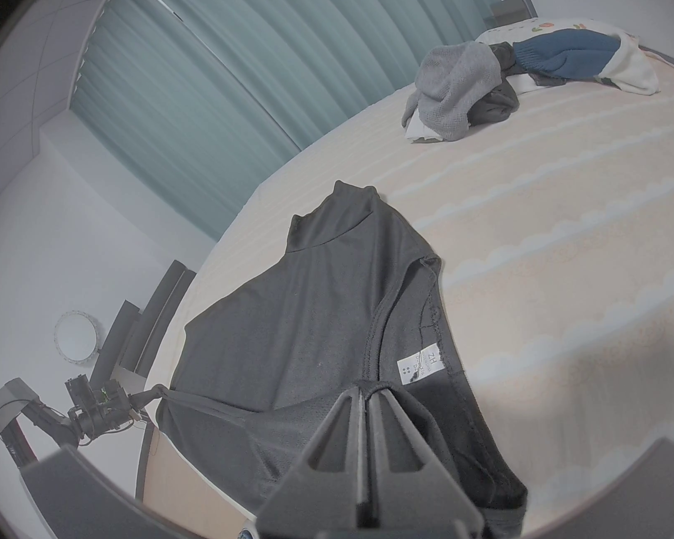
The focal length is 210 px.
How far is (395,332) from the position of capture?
0.158 meters

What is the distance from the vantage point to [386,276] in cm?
19.6

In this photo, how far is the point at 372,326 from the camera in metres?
0.174

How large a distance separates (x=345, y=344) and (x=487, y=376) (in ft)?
0.376

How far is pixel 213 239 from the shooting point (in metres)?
2.503

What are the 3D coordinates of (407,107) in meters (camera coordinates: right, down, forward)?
(0.141, -0.348, 0.379)

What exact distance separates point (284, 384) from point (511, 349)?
198mm

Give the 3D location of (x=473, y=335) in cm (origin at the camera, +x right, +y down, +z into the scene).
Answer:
(9.0, 4.3, 12.1)

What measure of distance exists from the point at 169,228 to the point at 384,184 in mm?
2642

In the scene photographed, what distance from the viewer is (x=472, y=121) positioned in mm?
254

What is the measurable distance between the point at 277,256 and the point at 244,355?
18.7cm

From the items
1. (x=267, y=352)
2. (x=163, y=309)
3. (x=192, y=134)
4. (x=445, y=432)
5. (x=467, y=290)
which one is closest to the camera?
(x=445, y=432)

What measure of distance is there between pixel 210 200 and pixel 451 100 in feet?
7.759

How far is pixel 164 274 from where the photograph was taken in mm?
1979

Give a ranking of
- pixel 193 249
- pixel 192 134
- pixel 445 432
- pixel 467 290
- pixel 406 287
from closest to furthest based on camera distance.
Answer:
pixel 445 432
pixel 467 290
pixel 406 287
pixel 192 134
pixel 193 249

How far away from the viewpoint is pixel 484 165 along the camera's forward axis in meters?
0.202

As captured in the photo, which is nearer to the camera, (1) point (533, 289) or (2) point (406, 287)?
(1) point (533, 289)

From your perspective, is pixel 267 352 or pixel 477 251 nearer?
pixel 477 251

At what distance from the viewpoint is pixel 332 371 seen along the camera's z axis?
17.3cm

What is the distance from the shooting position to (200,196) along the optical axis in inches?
78.42

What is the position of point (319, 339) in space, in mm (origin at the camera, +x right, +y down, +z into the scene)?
(-17, 68, 204)

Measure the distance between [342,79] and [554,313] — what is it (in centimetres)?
157.4

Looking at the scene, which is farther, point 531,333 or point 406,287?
point 406,287
